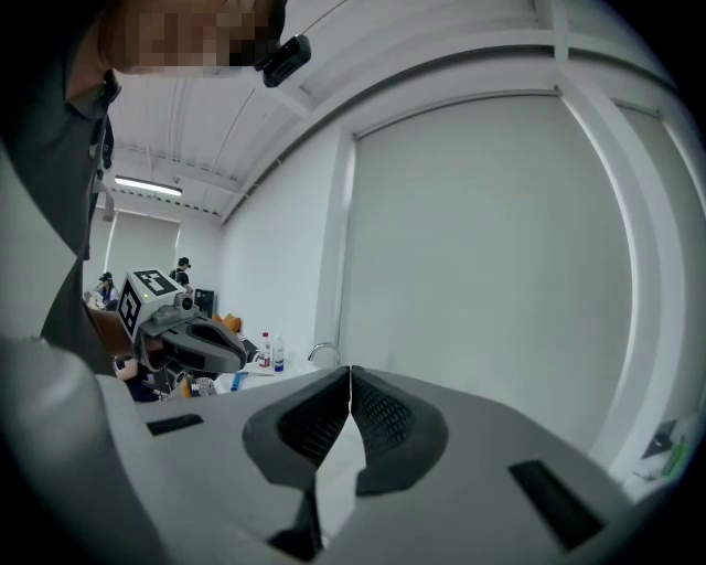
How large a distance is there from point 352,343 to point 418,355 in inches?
16.27

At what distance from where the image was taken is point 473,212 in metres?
0.660

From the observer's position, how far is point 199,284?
2.973 m

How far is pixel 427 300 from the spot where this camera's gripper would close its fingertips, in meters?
0.753

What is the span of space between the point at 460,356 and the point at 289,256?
1240 millimetres

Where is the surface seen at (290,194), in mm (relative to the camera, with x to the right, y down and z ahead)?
(-572, -793, 1351)

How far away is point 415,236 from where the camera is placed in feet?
2.731

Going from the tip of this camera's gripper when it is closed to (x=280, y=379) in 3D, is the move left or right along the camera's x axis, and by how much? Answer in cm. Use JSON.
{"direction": "left", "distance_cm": 38.7}

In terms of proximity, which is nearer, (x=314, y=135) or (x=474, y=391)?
(x=474, y=391)

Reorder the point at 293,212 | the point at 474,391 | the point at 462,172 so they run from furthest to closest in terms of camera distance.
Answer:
the point at 293,212 > the point at 462,172 > the point at 474,391

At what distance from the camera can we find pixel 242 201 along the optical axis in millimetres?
2639

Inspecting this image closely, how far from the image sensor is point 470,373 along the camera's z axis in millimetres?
598

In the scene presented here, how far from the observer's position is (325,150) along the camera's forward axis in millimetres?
1127

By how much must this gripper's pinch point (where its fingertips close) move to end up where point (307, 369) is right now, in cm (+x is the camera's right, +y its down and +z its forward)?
(-27.1, 46.5, 80.0)

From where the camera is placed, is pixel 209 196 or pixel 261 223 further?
pixel 209 196

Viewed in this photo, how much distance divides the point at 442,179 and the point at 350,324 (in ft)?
3.311

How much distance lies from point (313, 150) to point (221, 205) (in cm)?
306.2

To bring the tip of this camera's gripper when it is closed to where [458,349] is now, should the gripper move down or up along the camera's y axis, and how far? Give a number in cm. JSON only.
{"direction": "down", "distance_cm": 24.9}

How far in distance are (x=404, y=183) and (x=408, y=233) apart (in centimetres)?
33.2

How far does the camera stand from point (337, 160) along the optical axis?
103.7 centimetres

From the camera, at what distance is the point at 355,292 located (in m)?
1.027

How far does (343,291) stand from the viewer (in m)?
1.088

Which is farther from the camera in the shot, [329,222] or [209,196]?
[209,196]

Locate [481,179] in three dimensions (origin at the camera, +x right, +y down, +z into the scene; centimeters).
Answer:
(64.0, -51.7, 63.4)

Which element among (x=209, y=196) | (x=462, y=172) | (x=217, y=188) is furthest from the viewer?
(x=209, y=196)

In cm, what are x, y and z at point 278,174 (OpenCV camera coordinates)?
(-88.3, -125.9, 165.4)

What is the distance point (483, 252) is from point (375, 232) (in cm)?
59.7
